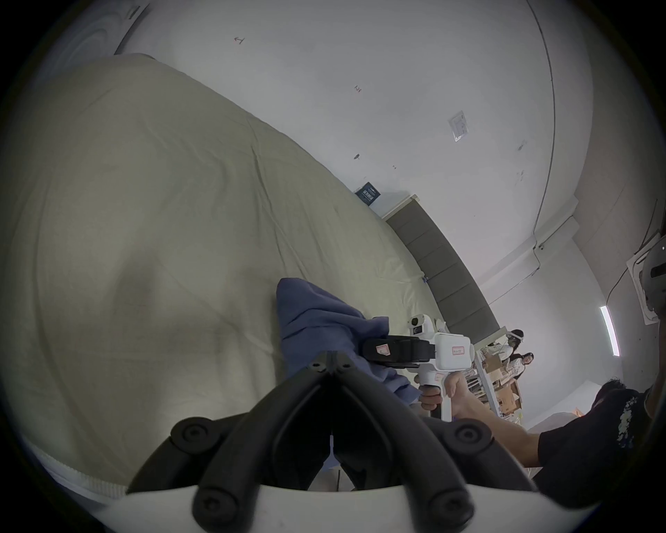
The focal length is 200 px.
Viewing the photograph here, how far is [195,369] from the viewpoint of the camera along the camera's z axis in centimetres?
12.4

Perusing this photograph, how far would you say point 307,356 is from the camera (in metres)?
0.182

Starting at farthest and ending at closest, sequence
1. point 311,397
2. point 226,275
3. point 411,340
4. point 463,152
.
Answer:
1. point 463,152
2. point 411,340
3. point 226,275
4. point 311,397

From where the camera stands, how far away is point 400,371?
1.272 feet

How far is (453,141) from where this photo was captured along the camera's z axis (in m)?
1.110

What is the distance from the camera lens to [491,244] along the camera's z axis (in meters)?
2.719

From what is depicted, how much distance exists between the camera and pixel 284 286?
225mm

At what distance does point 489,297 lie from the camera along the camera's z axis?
4.209 m

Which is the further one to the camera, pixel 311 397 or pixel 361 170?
pixel 361 170

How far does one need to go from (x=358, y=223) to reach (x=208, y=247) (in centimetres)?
65.5

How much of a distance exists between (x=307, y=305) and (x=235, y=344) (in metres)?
0.088

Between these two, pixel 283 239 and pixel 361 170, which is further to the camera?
pixel 361 170

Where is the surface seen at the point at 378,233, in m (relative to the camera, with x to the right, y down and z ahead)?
(0.231, -0.175, 0.984)

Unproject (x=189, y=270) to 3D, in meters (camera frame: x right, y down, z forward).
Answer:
(-0.150, 0.003, 0.171)

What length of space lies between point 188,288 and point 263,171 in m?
0.353

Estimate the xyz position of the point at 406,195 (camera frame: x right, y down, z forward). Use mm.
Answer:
(594, -584, 1471)

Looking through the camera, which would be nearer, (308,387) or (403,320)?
(308,387)

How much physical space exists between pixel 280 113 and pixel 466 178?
5.378 feet

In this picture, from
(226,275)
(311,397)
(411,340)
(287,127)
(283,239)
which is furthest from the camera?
(287,127)

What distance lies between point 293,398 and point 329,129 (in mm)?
1191

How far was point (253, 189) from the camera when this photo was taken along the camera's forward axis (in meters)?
0.342

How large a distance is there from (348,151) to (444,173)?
887 mm

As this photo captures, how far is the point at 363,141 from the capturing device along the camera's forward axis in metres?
1.035
